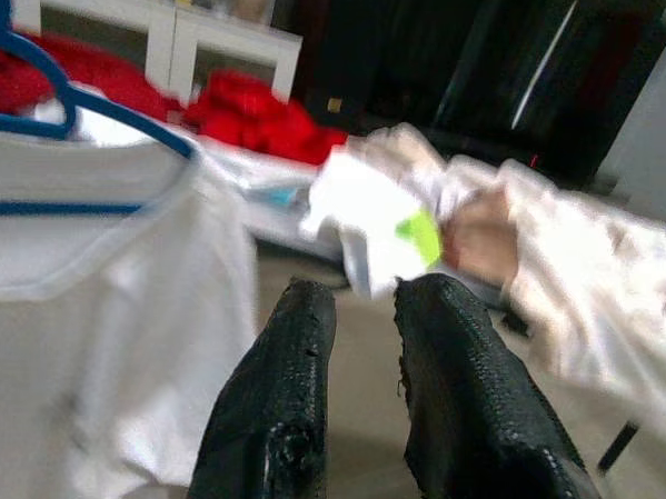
less depth (point (549, 281) vs point (146, 257)):
point (146, 257)
point (287, 202) depth (from camera) (mm):
470
camera depth of point (565, 368) (mm):
409
